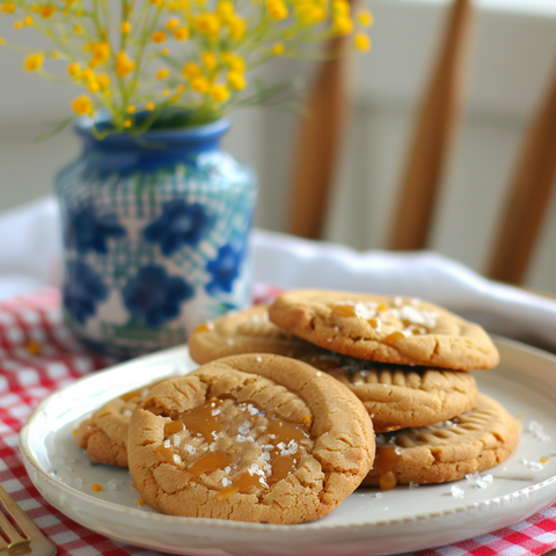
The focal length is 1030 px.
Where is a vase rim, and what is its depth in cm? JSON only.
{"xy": [153, 133], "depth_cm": 46.1}
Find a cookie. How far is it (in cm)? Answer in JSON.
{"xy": [250, 441], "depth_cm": 34.6}
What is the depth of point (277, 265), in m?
0.58
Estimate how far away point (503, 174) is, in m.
0.86
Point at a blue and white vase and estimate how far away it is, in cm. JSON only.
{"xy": [153, 235], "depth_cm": 46.3}
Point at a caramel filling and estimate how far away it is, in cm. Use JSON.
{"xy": [235, 446], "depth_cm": 34.5}
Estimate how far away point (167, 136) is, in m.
0.46
